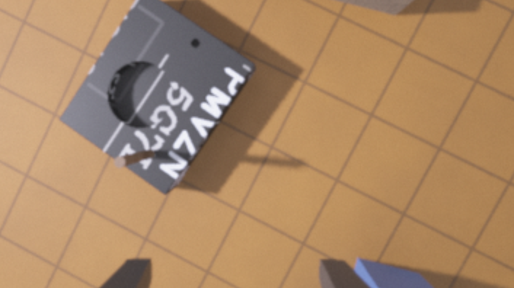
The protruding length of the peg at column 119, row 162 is 2 in.
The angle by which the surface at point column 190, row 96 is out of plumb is 90°.
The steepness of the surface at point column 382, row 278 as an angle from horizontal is 90°.
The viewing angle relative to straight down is 3°.
